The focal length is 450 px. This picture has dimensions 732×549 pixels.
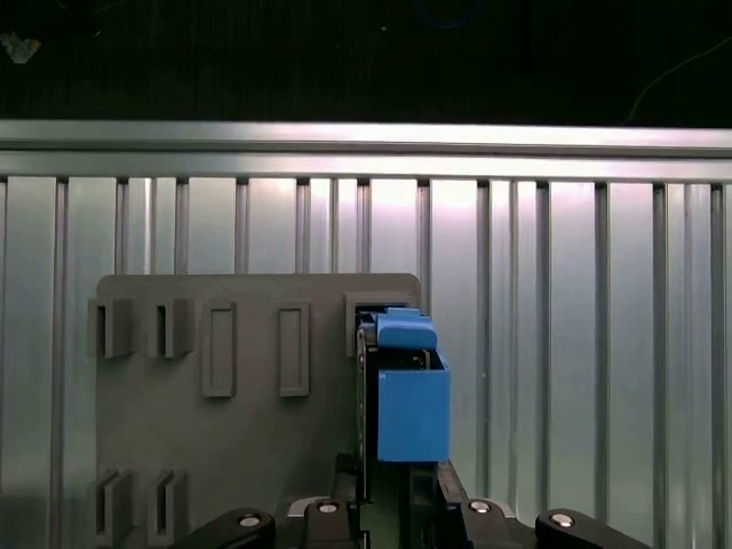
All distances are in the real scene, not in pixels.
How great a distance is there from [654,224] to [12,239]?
1.402ft

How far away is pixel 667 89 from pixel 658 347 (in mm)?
1112

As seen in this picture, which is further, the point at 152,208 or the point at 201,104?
the point at 201,104

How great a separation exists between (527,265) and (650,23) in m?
1.20

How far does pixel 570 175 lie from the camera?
301mm

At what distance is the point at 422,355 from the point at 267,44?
115.6 centimetres

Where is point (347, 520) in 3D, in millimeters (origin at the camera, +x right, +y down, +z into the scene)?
(-5, 58, 107)

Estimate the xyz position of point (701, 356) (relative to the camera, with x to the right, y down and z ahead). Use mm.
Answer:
(226, 51, 301)

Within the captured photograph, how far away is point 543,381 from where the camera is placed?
30.0 centimetres

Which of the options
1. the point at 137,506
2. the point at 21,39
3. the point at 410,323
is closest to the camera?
the point at 410,323

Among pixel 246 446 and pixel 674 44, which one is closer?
pixel 246 446

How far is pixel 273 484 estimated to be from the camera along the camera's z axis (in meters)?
0.29

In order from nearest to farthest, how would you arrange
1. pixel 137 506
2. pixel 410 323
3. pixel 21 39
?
pixel 410 323 → pixel 137 506 → pixel 21 39

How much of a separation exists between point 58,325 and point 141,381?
0.07m

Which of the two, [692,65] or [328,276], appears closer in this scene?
[328,276]

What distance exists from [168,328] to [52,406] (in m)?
0.11

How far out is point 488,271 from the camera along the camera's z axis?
0.988 feet

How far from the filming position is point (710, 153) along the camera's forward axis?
0.30m

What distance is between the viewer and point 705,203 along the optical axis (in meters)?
0.30

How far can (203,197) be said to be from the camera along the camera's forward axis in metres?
0.29

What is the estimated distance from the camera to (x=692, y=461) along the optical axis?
300 mm

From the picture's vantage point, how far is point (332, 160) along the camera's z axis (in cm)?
29.8

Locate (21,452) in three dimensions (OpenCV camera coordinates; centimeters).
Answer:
(-22.4, 11.2, 29.0)
